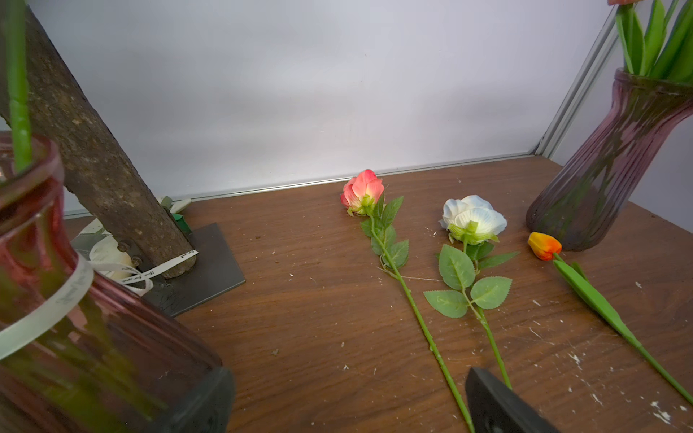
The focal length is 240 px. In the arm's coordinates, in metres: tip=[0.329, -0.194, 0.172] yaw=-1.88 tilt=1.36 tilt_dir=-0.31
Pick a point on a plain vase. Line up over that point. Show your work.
Plain vase: pixel (600, 169)
Spot straight below the gripper: below the picture
Offset right in the picture ≈ 0.341 m
Offset up in the picture ≈ 0.263 m
Picture right, in the arm's axes = (cos(yaw), sin(yaw)) = (cos(-1.88), sin(-1.88)) = (-0.304, -0.953)
Picture up, in the arm's axes = (-sin(yaw), cos(yaw)) = (0.953, -0.304)
Move = offset right × picture right + offset up × picture up = 0.341 × (-0.304, -0.953) + 0.263 × (0.953, -0.304) = (0.147, -0.405) m
New position = tip + move = (0.329, -0.194) + (0.147, -0.405) = (0.476, -0.599) m
Length of the move = √(0.147² + (-0.405)²) = 0.431 m
Lined up already (within 0.02 m)? 0.431 ≥ 0.02, so no
